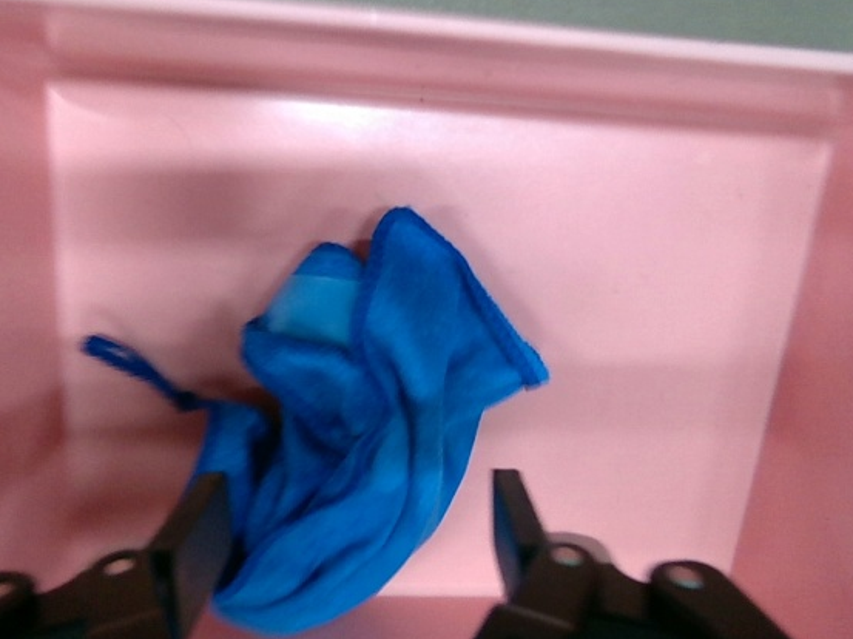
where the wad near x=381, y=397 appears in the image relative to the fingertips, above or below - above
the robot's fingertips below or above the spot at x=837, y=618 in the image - above
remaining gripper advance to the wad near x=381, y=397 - 2.3 inches
